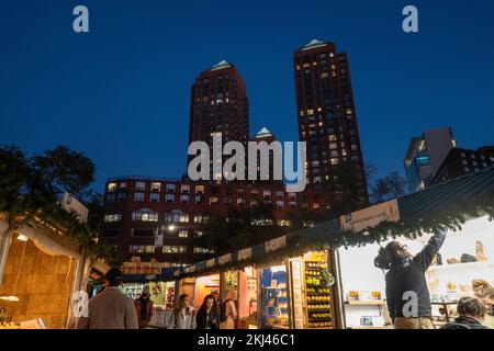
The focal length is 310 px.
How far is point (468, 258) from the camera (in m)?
6.75
